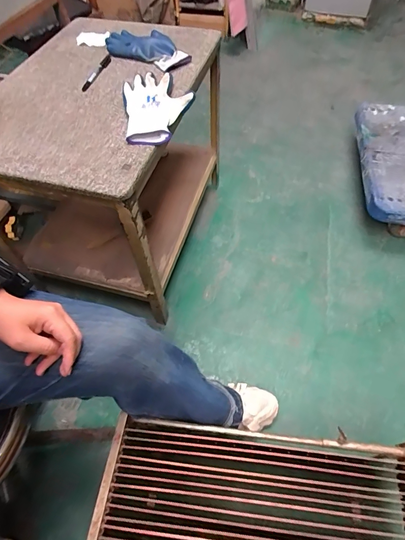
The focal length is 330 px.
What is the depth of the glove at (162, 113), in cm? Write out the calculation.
Opposite edges: (149, 72), (149, 145)
True size parallel to the image plane ≈ 14.5 cm
Size in pixels = 145 - 72 = 73 px
Distance = focal length · true size / size in pixels = 330 · 14.5 / 73 = 65.5 cm
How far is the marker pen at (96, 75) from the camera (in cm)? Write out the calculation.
Opposite edges: (110, 56), (81, 90)
True size parallel to the image plane ≈ 10.0 cm
Size in pixels = √((110 - 81)² + (90 - 56)²) = 45 px
Distance = focal length · true size / size in pixels = 330 · 10.0 / 45 = 73.3 cm
